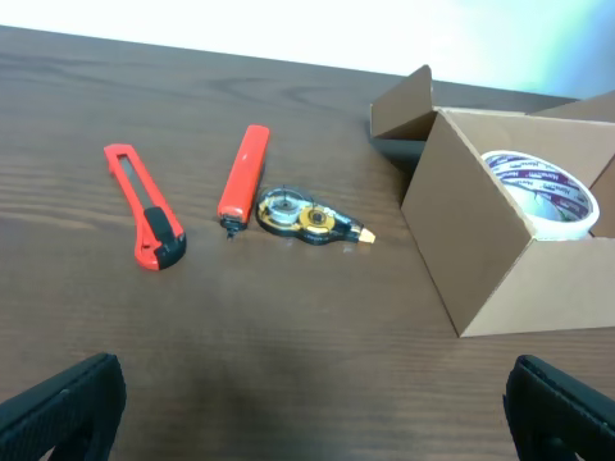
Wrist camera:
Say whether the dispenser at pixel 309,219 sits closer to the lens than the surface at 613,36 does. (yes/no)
yes
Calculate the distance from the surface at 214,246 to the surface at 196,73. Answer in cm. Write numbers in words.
twenty-nine centimetres
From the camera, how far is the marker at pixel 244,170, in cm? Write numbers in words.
thirty-two centimetres
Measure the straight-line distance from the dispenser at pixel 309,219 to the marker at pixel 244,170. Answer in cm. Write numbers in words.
six centimetres
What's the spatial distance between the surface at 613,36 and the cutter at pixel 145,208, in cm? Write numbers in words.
sixty-eight centimetres
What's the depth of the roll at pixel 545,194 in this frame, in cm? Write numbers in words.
thirty-one centimetres
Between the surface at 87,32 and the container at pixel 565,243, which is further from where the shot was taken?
the surface at 87,32
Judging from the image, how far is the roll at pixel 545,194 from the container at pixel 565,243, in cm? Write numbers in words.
eleven centimetres
